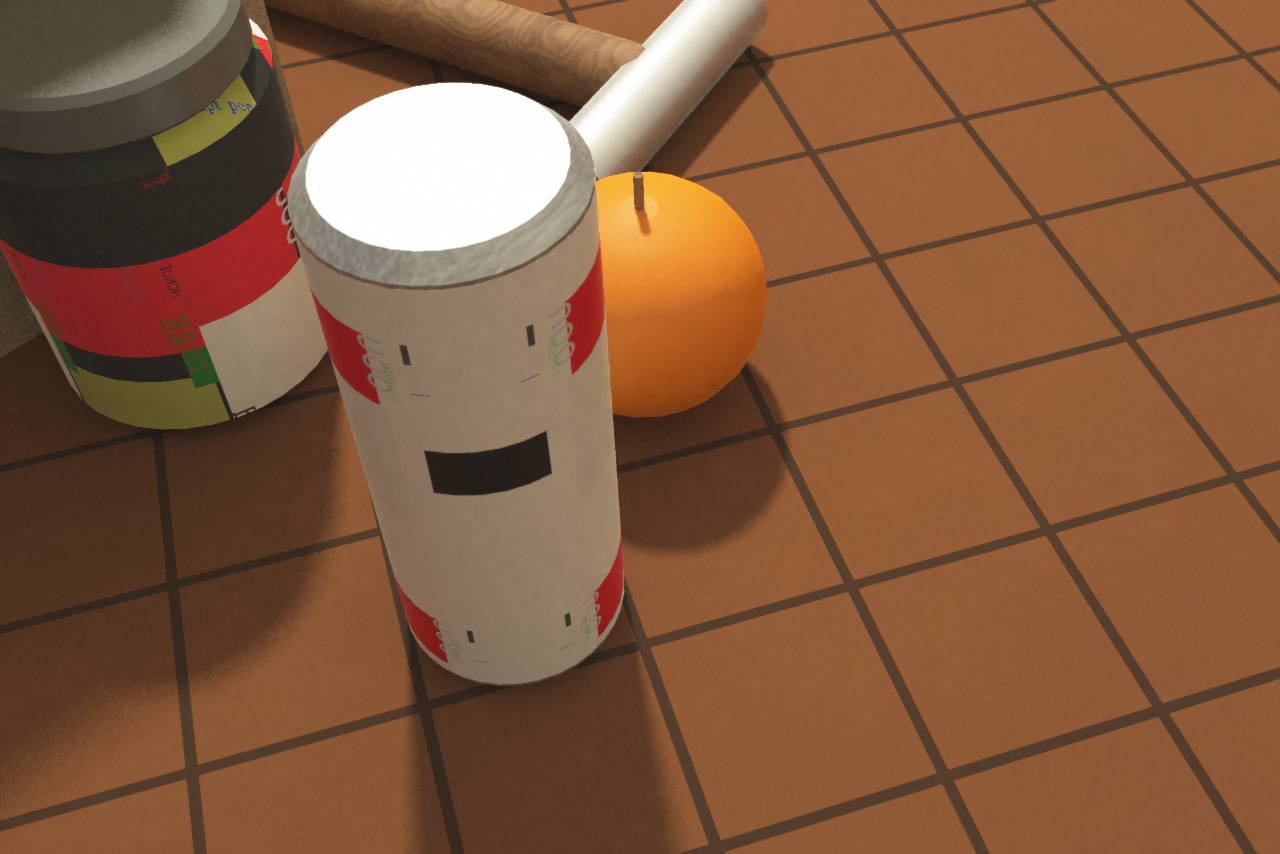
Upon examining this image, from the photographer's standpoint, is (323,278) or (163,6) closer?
(323,278)

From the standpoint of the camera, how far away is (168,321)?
1.115 ft

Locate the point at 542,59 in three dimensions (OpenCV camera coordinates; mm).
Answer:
(-32, -120, 450)

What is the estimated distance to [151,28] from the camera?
1.018ft

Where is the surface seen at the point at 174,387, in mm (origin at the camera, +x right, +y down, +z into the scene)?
(-120, -10, 357)

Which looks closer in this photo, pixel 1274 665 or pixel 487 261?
pixel 487 261

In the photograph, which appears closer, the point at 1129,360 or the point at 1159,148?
the point at 1129,360

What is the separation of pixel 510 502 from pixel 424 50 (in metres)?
0.26

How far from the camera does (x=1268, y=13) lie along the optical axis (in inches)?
19.22

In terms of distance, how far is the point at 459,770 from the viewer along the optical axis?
308mm

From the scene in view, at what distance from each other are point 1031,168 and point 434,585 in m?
0.25

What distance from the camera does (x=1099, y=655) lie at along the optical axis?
0.32 m

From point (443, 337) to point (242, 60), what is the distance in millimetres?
129

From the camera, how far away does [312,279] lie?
236 millimetres

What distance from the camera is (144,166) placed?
0.31 m

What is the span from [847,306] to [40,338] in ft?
0.77

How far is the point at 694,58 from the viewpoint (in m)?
0.44
